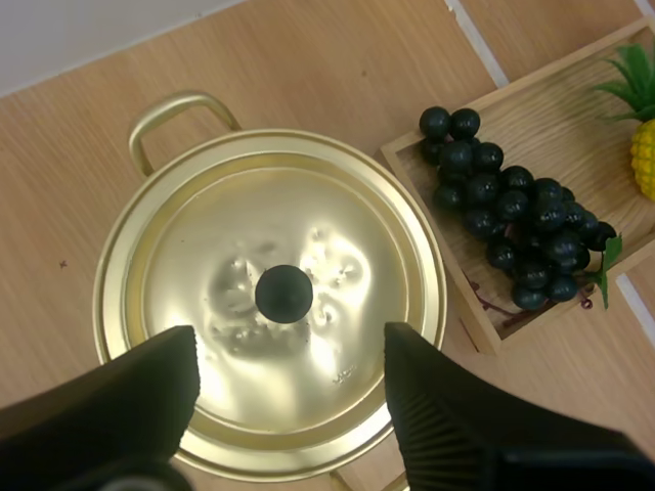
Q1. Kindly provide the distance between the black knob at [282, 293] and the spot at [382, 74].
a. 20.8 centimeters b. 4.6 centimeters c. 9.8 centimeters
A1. a

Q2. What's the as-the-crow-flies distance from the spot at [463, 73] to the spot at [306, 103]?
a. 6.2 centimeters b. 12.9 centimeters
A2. b

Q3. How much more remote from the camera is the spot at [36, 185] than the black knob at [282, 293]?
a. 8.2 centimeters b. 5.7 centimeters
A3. a

